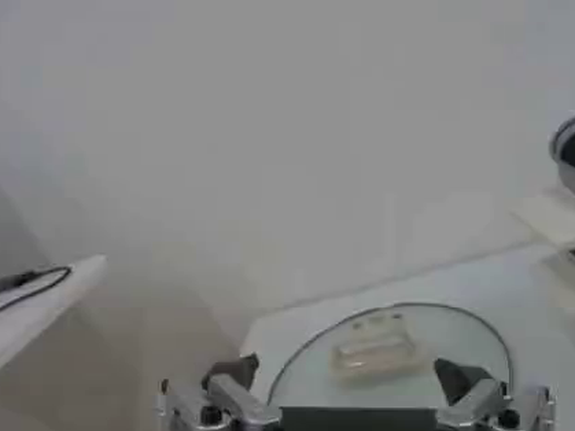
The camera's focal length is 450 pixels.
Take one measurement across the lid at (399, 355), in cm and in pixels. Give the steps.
Actual span: about 27.7 cm
Edge pixels: (295, 355), (508, 355)
Span in pixels = 508 - 295 = 213 px
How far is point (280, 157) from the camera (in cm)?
66.9
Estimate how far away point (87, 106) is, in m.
0.669
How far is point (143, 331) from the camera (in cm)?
84.1
